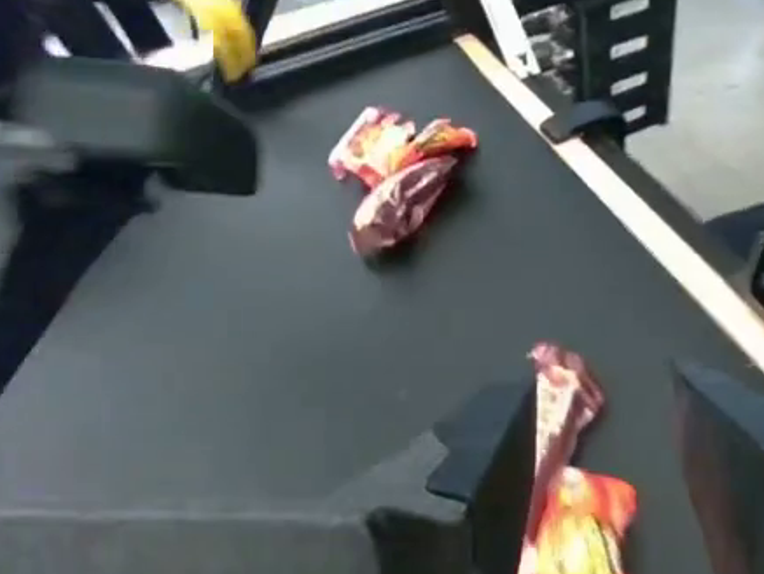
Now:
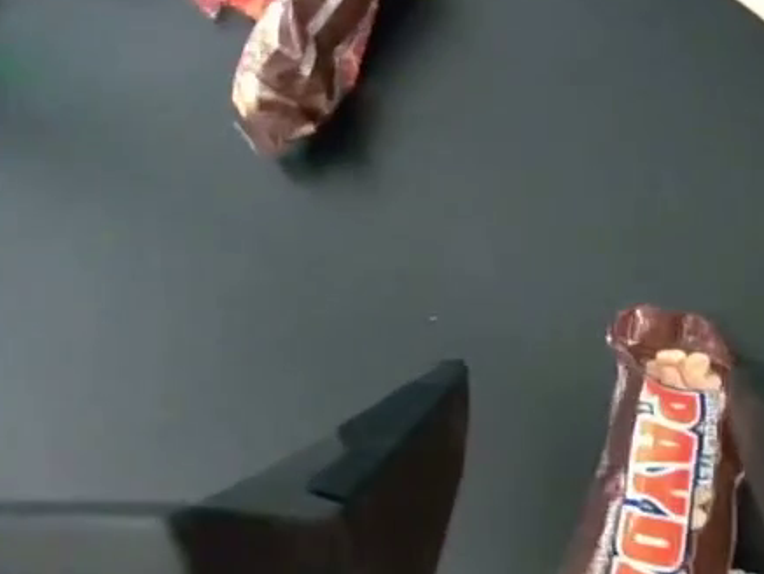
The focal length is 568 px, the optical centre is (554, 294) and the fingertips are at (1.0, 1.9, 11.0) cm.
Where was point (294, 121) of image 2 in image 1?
[384, 237]
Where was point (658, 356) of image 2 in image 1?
[551, 368]
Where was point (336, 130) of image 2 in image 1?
[403, 247]
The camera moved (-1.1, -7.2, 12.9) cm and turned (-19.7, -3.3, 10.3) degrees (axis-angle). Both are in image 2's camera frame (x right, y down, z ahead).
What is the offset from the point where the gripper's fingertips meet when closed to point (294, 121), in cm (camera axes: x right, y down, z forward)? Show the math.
In image 1: (384, 237)
Lens distortion: small
Corrected for the turn = (384, 237) rotated by (19.7, 3.3, -10.3) degrees = (379, 60)
Disparity in x = 379 − 294 = 85 px
Pixels from centre = 379 − 554 = -175 px
Depth = (focal length × move right − pixels from centre × move ahead) / disparity = (568 × (-1.1) − (-175) × 12.9) / 85 = (-624.8 − (-2257.5)) / 85 = 1632.7 / 85 = 19.2 cm
Right of the camera = (x − centre x) × depth / focal length = (294 − 554) × 19.2 / 568 = -8.8 cm
Down from the camera = (y − centre y) × depth / focal length = (121 − 294) × 19.2 / 568 = -5.8 cm
Offset = (right, down, depth) − fingertips = (-8.8, -5.8, 19.2) − (1.0, 1.9, 11.0) = (-9.8, -7.7, 8.2) cm
If I closed now, would that point be between the fingertips? no
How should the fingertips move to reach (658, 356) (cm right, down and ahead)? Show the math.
In image 1: (551, 368)
Lens distortion: small
Corrected for the turn = (551, 368) rotated by (19.7, 3.3, -10.3) degrees = (580, 168)
Disparity in y = 168 − 356 = -188 px
Pixels from centre = 168 − 294 = -126 px
Depth = (focal length × move down − pixels from centre × move ahead) / disparity = (568 × (-7.2) − (-126) × 12.9) / (-188) = (-4089.6 − (-1625.4)) / (-188) = -2464.2 / (-188) = 13.1 cm
Right of the camera = (x − centre x) × depth / focal length = (658 − 554) × 13.1 / 568 = 2.4 cm
Down from the camera = (y − centre y) × depth / focal length = (356 − 294) × 13.1 / 568 = 1.4 cm
Offset = (right, down, depth) − fingertips = (2.4, 1.4, 13.1) − (1.0, 1.9, 11.0) = (1.4, -0.5, 2.1) cm
If I closed now, would that point be between the fingertips? no
